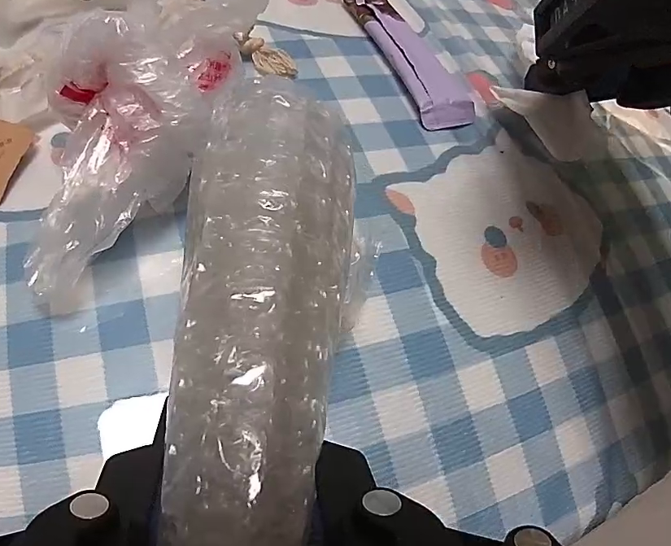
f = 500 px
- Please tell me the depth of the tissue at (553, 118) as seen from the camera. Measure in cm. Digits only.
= 19.8
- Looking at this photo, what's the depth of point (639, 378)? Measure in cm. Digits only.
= 17.0
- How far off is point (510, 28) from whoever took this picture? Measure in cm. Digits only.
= 27.1
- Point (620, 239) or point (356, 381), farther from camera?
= point (620, 239)
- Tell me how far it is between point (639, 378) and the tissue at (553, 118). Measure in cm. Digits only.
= 11.2
